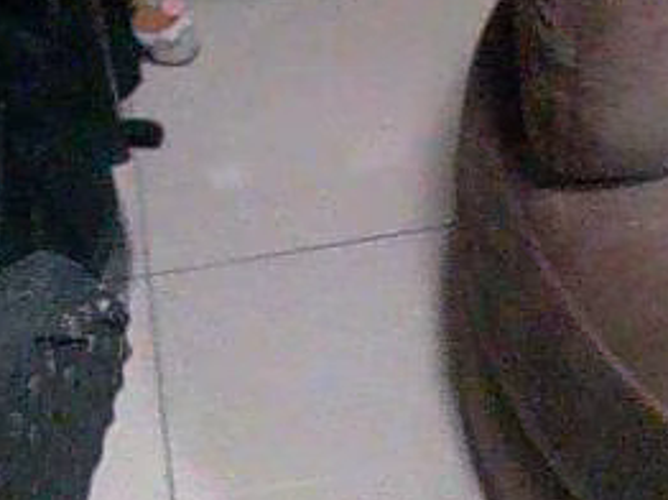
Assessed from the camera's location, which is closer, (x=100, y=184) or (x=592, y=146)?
(x=592, y=146)

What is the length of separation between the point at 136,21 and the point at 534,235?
2.452ft

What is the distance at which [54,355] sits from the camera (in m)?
0.084

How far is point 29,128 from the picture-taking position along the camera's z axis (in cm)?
101.4

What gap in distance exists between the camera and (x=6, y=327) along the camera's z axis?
0.270 feet

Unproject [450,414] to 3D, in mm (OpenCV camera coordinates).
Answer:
(105, 149, 938)

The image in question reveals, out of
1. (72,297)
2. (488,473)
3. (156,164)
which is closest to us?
(72,297)

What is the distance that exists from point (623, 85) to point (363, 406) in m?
0.490

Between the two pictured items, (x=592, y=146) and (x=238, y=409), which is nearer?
(x=592, y=146)

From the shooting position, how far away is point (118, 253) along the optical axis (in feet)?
3.517

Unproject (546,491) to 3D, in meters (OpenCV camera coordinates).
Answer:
(0.149, 0.169, 0.725)

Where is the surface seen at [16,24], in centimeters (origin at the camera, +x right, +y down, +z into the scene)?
(-31.9, -22.7, 105.2)

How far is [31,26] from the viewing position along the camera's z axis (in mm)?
1059

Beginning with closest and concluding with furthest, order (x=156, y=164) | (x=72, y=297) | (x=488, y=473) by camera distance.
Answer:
1. (x=72, y=297)
2. (x=488, y=473)
3. (x=156, y=164)

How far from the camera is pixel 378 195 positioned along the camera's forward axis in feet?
3.667

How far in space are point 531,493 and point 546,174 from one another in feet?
0.848

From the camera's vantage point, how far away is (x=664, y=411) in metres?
0.531

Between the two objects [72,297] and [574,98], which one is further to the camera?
[574,98]

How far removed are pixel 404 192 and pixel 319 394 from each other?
268 millimetres

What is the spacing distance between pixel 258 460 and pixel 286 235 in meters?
0.260

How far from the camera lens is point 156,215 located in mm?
1106

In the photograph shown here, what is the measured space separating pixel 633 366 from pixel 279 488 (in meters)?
0.431

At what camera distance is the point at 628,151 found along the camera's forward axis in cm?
57.0
